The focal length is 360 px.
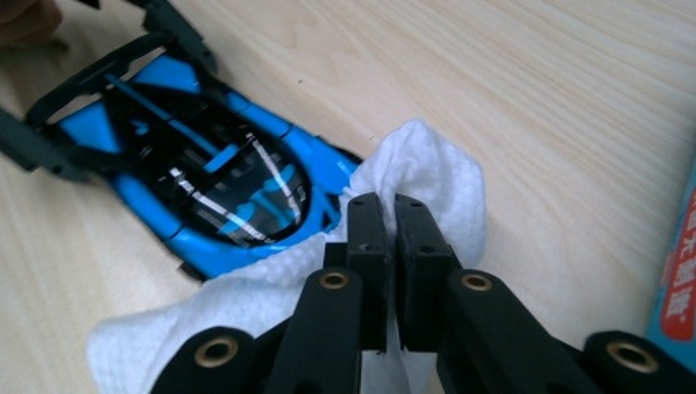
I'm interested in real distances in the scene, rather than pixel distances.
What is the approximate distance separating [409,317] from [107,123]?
0.135 meters

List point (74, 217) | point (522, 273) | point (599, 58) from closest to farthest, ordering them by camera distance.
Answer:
point (522, 273), point (74, 217), point (599, 58)

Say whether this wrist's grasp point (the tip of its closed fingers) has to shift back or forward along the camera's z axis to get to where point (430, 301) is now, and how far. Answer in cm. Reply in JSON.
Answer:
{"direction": "back", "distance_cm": 4.1}

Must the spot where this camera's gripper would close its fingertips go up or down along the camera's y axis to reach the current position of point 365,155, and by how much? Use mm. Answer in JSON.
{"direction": "up", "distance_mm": 25}

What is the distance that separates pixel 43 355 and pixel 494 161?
0.182m

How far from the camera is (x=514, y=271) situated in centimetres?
12.5

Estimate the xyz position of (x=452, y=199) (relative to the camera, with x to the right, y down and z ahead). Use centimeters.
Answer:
(3.0, 0.1, 10.2)

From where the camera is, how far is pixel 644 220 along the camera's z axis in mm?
131

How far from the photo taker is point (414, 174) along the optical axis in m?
0.099

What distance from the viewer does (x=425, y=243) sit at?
0.073 m

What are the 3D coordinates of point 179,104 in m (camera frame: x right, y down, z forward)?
(-0.066, -0.037, 0.141)

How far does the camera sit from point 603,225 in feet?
0.430

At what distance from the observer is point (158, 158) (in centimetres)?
12.8

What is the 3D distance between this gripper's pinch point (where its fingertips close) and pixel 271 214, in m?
0.035

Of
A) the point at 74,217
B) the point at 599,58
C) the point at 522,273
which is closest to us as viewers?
the point at 522,273

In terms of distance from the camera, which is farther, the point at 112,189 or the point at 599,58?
the point at 599,58

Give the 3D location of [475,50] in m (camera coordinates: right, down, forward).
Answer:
(0.067, -0.077, 0.186)

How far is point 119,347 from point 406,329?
7.7cm

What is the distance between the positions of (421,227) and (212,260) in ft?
0.211

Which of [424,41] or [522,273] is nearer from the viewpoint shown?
[522,273]

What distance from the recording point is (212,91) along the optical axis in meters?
0.144

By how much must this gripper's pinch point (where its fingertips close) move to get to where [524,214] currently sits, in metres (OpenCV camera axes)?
(0.059, 0.000, 0.023)

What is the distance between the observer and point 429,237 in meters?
0.075

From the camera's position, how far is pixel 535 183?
0.143 meters

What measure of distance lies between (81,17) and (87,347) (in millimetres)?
225

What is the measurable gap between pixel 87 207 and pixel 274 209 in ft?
0.308
